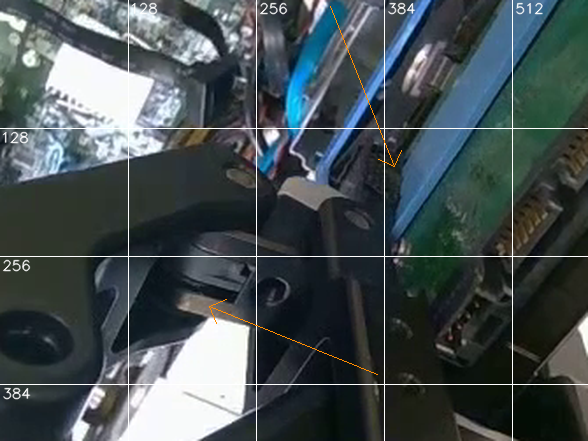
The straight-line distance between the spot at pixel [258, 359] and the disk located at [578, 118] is 6.0 centimeters.
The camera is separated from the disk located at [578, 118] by 9.2 centimeters.
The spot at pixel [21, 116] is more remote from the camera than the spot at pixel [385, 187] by 24.6 centimeters.
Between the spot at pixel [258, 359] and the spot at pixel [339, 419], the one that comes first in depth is the spot at pixel [339, 419].
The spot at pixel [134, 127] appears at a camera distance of 37.5 centimeters.
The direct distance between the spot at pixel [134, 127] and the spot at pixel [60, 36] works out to 17.4 centimeters.
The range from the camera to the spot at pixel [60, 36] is 20.2 centimeters.
